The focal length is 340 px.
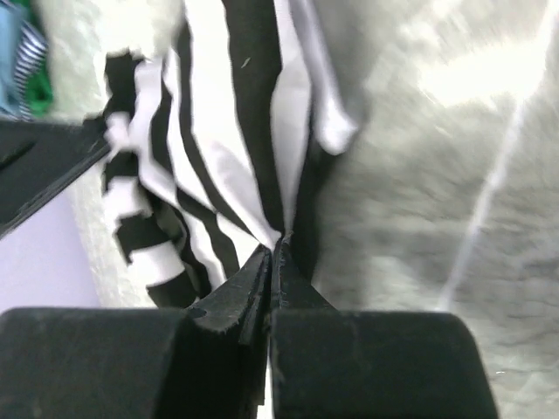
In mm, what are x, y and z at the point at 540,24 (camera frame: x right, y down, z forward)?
(68, -49, 92)

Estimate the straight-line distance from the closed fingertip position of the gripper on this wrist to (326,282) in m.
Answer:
0.044

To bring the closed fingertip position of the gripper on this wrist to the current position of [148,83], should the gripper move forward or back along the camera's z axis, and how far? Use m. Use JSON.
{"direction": "forward", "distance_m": 0.028}

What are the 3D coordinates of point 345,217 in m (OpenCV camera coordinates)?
(0.027, 0.005, 0.158)

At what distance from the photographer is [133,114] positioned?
17.7 cm

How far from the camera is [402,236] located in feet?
0.455

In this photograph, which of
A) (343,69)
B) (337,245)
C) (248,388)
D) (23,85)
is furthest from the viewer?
(23,85)

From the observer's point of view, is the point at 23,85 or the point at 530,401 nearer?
the point at 530,401

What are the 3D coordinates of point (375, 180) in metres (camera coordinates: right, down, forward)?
(0.036, -0.011, 0.141)

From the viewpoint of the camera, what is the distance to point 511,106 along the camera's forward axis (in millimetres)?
101

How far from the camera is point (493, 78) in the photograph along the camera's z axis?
0.102 meters

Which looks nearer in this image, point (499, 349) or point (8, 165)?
point (499, 349)

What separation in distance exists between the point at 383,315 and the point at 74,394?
29 mm

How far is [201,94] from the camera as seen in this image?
0.437 ft

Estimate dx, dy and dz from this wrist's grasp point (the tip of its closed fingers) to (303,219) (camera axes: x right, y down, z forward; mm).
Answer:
(13, -13, 5)

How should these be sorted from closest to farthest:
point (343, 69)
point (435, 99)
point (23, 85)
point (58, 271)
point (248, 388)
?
point (248, 388) < point (435, 99) < point (343, 69) < point (23, 85) < point (58, 271)

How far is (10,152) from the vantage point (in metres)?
0.157

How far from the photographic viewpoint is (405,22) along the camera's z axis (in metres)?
0.116

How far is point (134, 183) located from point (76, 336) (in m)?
0.160

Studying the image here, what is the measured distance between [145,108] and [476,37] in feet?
0.485

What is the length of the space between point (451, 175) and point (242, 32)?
0.290 ft

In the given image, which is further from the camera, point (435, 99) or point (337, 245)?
point (337, 245)

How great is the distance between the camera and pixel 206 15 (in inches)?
4.94

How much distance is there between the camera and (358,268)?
0.160 metres

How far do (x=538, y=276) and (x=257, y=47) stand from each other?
0.120 metres

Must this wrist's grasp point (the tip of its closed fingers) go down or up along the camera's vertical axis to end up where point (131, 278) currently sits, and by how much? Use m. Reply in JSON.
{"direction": "down", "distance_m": 0.073}
